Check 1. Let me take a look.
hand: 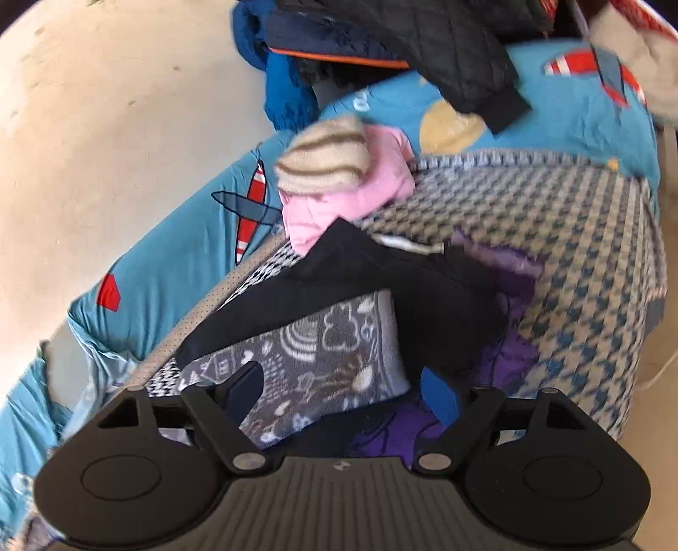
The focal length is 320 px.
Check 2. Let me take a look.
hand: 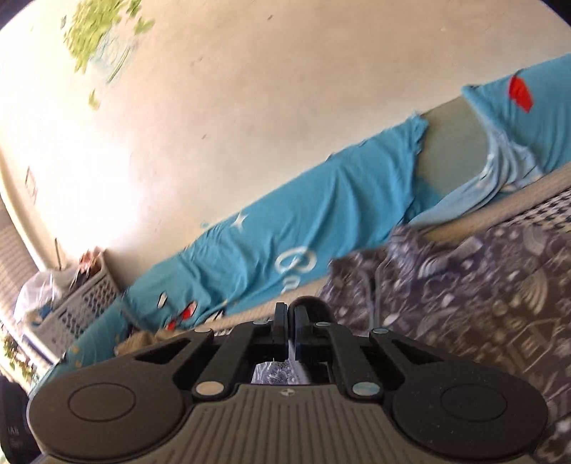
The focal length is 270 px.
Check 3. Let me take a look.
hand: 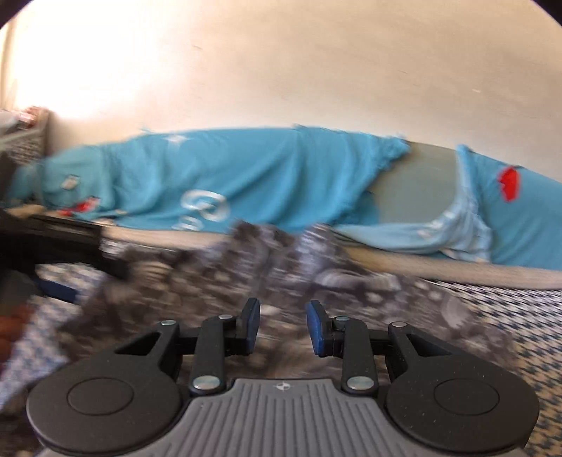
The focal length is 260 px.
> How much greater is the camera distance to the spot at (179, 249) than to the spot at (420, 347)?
8.9 in more distance.
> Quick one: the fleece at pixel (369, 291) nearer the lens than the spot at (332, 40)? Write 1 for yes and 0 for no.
1
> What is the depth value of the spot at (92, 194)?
Around 17.8 in.
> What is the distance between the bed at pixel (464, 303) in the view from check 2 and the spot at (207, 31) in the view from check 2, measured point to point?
approx 24.4 in
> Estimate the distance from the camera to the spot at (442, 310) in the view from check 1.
Depth: 7.8 in.
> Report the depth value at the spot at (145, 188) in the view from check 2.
That's 23.8 in.
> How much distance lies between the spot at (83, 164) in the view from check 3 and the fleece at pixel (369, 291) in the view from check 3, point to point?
Approximately 24.3 in.
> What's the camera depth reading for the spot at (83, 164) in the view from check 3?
Looks like 17.6 in.
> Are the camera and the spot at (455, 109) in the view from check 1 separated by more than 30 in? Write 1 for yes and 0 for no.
0
